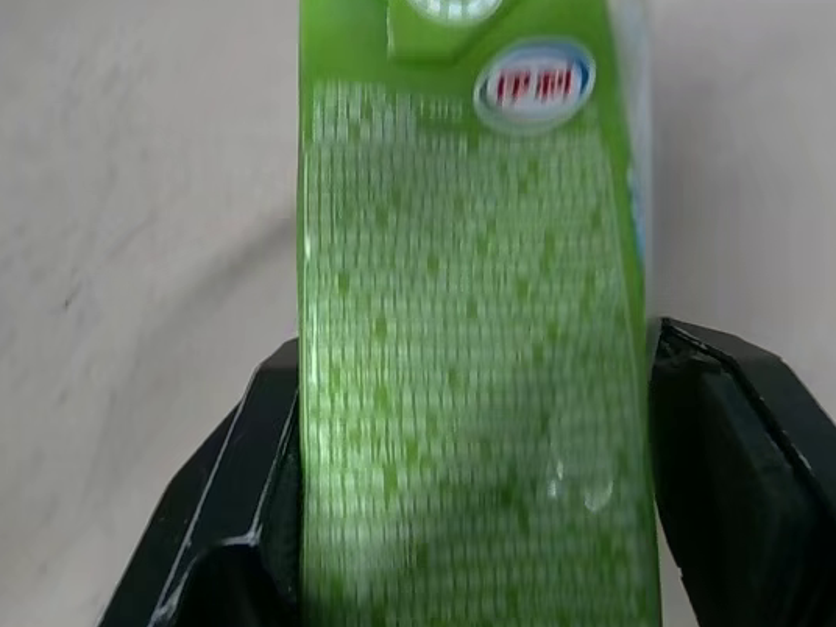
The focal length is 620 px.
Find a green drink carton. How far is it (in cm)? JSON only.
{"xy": [479, 503], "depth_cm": 6.4}
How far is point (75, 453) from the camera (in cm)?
11.1
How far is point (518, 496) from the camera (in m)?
0.064
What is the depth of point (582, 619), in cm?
6.2
